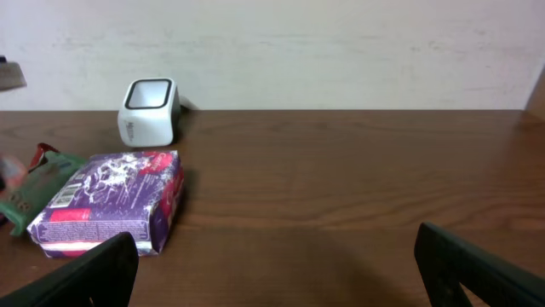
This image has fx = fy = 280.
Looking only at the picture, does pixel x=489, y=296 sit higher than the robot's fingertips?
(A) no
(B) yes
(A) no
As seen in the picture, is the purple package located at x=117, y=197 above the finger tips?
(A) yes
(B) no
(A) yes
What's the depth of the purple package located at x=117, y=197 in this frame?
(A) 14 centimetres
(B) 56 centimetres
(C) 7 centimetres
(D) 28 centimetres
(D) 28 centimetres
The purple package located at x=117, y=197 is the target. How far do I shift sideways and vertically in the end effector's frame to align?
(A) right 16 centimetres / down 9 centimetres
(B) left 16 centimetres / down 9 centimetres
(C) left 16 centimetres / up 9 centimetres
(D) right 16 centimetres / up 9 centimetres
(B) left 16 centimetres / down 9 centimetres
